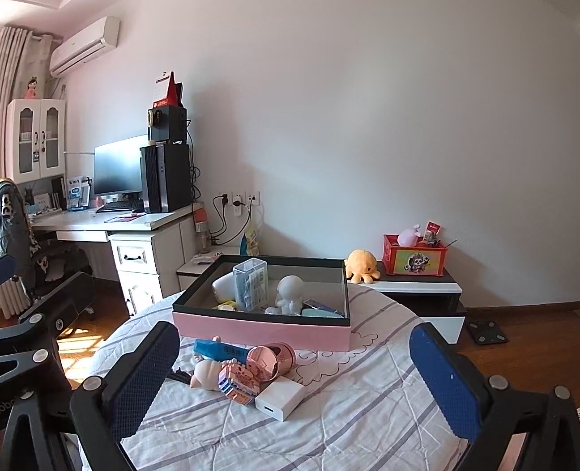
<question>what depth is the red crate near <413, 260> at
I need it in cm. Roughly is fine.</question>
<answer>Roughly 131 cm</answer>
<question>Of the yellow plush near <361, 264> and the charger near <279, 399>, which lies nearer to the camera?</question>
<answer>The charger</answer>
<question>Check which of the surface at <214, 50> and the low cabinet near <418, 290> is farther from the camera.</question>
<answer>The surface at <214, 50></answer>
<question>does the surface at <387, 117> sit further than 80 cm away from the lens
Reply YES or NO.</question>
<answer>YES</answer>
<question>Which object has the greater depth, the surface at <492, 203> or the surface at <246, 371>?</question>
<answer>The surface at <492, 203></answer>
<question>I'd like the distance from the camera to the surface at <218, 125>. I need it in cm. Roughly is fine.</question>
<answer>Roughly 150 cm</answer>
